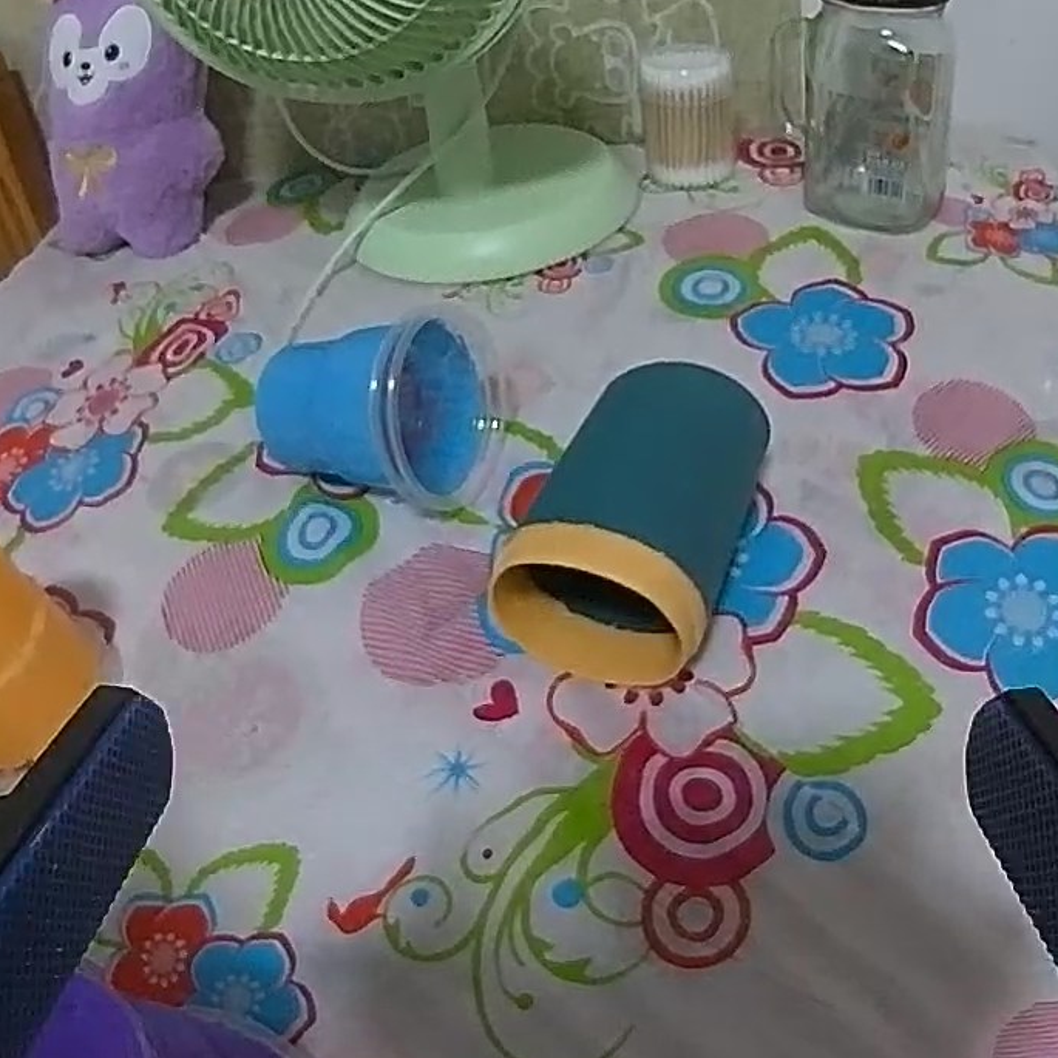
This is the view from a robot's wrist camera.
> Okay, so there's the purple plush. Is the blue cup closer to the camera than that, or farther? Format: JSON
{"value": "closer"}
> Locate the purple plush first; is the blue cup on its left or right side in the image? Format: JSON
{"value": "right"}
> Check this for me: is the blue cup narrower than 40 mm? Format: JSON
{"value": false}
